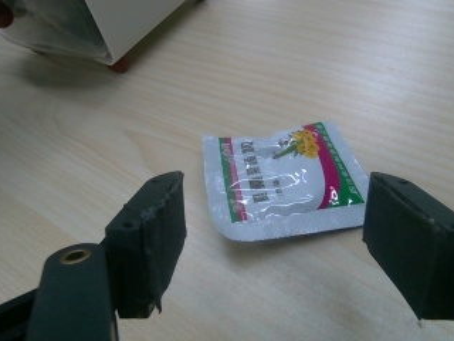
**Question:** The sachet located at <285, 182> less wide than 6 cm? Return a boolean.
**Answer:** False

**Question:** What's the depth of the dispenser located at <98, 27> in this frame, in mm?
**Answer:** Maybe 196 mm.

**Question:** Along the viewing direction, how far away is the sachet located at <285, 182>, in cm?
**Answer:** It's roughly 15.3 cm from the lens.

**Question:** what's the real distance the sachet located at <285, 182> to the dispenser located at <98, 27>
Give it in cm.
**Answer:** 15.6 cm

